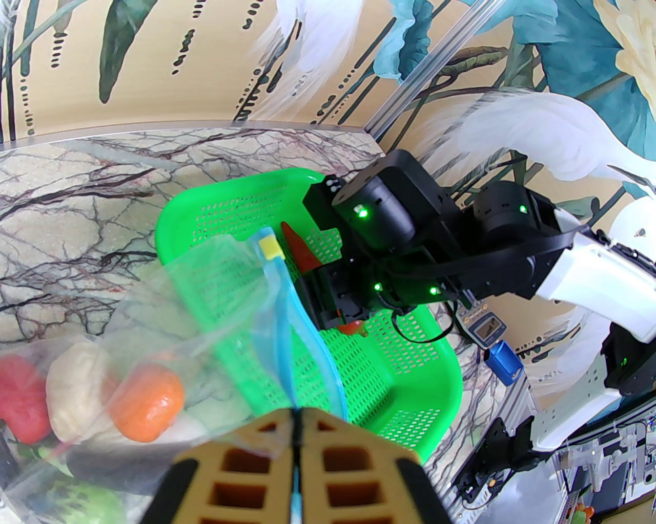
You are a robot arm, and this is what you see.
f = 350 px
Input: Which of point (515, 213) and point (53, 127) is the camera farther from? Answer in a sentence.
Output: I think point (53, 127).
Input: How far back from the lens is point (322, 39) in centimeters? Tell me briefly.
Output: About 51.2 centimetres.
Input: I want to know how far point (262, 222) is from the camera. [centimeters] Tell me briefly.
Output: Close to 45.2 centimetres.
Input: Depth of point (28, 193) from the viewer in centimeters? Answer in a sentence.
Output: Its depth is about 31.5 centimetres.
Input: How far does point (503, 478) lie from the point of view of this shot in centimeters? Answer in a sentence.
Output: It's roughly 45.6 centimetres from the lens.
